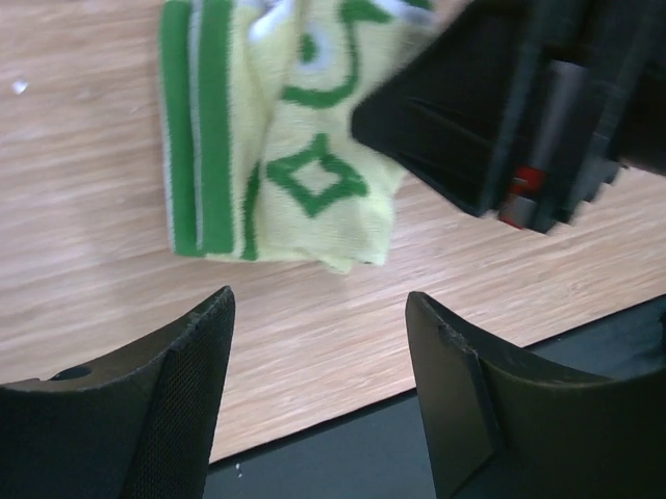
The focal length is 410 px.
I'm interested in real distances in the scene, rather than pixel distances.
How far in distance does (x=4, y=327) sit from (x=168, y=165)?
0.359 feet

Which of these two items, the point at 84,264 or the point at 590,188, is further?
the point at 84,264

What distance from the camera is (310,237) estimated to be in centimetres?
19.3

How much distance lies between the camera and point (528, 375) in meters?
0.075

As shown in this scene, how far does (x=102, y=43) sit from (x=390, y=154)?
13.7cm

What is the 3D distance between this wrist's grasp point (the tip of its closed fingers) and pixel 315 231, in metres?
0.050

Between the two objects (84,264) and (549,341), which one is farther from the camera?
(549,341)

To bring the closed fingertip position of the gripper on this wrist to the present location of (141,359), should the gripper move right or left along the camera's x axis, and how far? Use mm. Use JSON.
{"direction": "left", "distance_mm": 37}

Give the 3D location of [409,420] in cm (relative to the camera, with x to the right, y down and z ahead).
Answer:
(4.9, 11.0, 26.4)

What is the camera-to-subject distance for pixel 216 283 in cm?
21.5

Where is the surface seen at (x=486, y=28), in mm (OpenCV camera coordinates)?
(46, -67, 122)

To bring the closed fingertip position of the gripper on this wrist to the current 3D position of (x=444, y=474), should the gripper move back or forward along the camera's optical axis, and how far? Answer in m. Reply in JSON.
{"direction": "back", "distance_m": 0.041}

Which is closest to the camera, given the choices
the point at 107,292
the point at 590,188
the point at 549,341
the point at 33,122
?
the point at 590,188

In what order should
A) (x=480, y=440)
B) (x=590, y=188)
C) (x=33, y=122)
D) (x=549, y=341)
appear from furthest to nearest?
(x=549, y=341) > (x=33, y=122) > (x=590, y=188) > (x=480, y=440)

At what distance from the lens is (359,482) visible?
26.2 centimetres

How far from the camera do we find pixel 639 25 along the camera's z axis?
0.276ft

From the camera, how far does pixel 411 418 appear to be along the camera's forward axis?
264 mm

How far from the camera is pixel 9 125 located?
0.176m

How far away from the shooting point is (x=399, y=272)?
9.57 inches

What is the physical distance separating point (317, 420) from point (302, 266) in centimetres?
9.8

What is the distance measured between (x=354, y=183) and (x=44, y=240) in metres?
0.147

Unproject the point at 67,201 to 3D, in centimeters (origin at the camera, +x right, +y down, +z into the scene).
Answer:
(-12.4, -2.4, 18.8)

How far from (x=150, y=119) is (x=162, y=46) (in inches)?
1.28

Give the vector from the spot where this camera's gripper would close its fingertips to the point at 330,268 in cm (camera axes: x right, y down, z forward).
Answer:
(0.1, -0.9, 8.1)

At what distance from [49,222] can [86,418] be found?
0.167 m

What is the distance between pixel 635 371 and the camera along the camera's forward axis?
0.315 m

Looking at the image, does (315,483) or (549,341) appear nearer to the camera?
(315,483)
